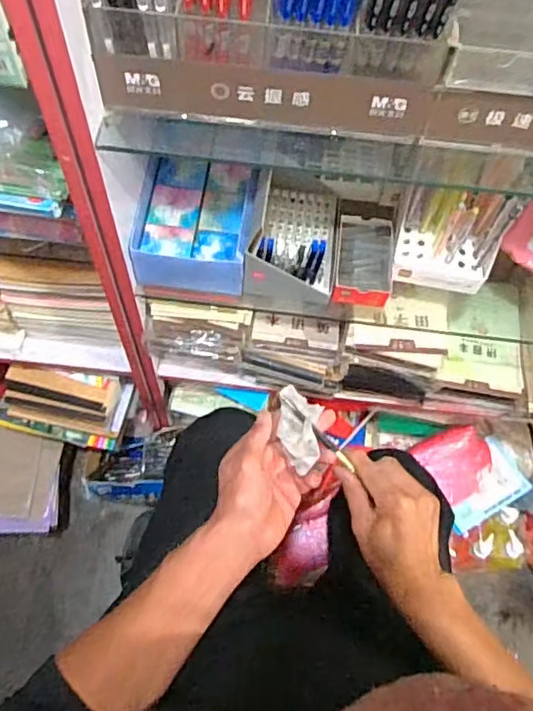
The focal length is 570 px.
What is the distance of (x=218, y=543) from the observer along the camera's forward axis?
0.539m

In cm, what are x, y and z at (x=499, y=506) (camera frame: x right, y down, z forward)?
(45.3, 29.2, 114.7)

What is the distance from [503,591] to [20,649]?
988 mm

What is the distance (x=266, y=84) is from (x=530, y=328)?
0.599 meters

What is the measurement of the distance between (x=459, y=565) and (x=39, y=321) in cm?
88.4

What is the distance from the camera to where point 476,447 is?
114.2cm

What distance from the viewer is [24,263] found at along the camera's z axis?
2.538 ft

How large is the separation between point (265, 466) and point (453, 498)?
671 mm

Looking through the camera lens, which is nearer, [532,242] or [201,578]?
[201,578]

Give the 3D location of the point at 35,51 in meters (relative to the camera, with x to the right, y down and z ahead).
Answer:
(-0.175, -0.230, 0.420)

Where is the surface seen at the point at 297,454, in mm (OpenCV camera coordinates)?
(31, 100, 586)

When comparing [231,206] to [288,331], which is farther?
[288,331]

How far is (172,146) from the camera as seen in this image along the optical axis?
0.541m

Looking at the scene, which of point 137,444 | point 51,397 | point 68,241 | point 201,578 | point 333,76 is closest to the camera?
point 333,76

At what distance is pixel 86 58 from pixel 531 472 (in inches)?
43.33

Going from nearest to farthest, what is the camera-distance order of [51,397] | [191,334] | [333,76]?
1. [333,76]
2. [191,334]
3. [51,397]

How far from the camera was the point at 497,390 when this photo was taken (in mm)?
867

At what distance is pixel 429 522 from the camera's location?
0.568 metres

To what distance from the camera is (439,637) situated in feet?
1.767

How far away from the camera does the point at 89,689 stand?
483 millimetres

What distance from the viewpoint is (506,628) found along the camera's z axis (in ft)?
3.982

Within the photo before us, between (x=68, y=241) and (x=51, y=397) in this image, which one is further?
(x=51, y=397)

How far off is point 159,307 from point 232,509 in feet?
1.178
